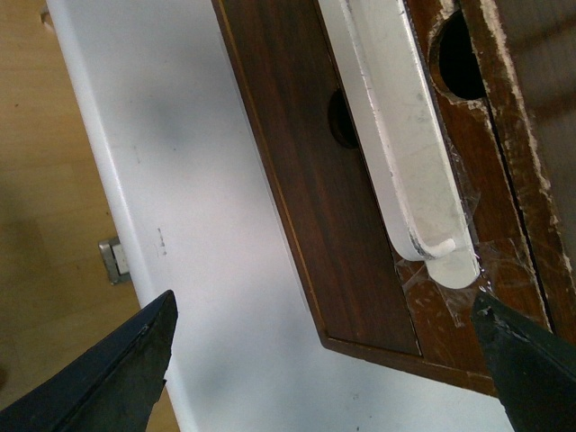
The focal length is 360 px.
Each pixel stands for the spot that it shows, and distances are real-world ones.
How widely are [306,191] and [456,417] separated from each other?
339 mm

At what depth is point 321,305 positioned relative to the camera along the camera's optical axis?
31.0cm

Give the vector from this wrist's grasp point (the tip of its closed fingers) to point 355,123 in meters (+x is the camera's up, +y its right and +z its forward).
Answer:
(0.069, 0.025, 0.072)

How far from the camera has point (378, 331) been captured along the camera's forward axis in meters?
0.258

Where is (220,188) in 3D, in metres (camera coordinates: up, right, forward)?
(0.026, -0.056, 0.300)

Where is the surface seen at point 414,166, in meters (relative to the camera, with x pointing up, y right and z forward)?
(0.028, 0.065, 0.183)

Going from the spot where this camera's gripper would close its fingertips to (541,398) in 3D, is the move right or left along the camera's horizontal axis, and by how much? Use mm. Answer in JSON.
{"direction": "right", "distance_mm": 47}

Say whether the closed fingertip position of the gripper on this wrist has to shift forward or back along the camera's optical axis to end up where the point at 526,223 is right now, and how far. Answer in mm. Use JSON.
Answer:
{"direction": "forward", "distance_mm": 55}

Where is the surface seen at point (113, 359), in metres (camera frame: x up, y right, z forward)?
(-0.028, -0.035, 0.071)

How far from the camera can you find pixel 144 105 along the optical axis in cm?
27.7

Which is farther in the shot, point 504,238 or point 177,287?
point 177,287

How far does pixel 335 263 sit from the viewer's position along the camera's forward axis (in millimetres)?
276

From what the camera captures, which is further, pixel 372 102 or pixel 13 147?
pixel 13 147

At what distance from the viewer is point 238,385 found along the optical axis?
28.4 cm

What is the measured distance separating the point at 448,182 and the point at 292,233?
0.528ft

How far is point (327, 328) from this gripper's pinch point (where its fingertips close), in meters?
0.227

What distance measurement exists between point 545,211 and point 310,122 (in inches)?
6.11

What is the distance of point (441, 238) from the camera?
7.16 inches

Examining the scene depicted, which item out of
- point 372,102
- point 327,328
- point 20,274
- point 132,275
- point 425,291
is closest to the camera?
point 372,102

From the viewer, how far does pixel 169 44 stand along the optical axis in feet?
0.969

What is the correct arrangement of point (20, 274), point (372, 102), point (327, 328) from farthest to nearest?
point (20, 274) → point (327, 328) → point (372, 102)

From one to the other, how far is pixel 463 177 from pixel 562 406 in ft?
0.394

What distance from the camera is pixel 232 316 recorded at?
0.950 feet

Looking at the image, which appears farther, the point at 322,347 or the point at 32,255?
the point at 32,255

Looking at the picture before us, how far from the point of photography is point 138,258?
10.26 inches

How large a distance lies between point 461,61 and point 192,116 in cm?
20.7

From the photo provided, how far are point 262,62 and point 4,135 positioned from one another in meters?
0.897
